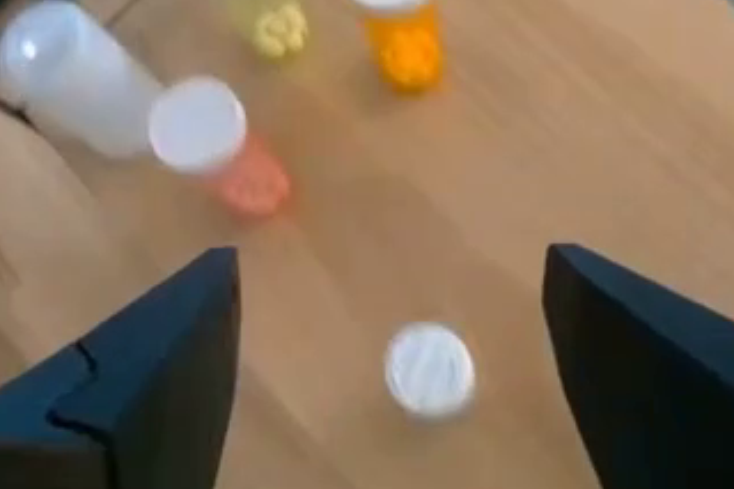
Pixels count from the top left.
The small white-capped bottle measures 1.9 cm across.
